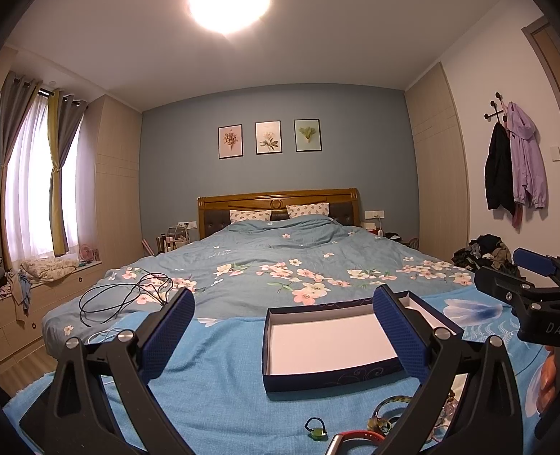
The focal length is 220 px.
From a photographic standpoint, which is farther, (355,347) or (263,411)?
(355,347)

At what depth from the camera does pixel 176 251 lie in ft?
4.645

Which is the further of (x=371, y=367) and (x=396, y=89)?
(x=396, y=89)

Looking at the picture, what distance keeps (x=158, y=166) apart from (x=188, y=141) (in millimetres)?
522

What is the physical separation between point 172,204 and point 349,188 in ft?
6.973

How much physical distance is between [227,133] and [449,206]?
2.596m

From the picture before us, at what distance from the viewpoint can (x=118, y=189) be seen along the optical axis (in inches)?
83.55

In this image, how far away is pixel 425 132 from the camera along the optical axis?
1.999 metres

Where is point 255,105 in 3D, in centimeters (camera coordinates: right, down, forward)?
(-30.0, -145.6, 237.0)

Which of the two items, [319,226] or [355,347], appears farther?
[319,226]

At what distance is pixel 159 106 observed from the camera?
7.915 feet

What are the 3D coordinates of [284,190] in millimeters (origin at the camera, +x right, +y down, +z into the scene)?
(46, -415, 2450)

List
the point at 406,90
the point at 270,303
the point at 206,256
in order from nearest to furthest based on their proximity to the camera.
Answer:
1. the point at 270,303
2. the point at 206,256
3. the point at 406,90

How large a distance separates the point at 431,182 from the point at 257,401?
2.652m

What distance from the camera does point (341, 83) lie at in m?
2.288

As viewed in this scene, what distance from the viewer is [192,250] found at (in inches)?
56.90

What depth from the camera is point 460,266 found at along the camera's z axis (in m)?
1.315

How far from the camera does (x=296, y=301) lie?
606 mm

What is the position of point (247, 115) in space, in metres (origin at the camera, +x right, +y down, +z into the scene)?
(-0.396, -1.328, 2.386)

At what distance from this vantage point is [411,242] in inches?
94.77

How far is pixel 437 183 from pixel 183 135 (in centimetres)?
306.2

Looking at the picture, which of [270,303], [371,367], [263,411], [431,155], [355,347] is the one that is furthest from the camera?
[431,155]

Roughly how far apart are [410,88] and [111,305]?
337.4 centimetres
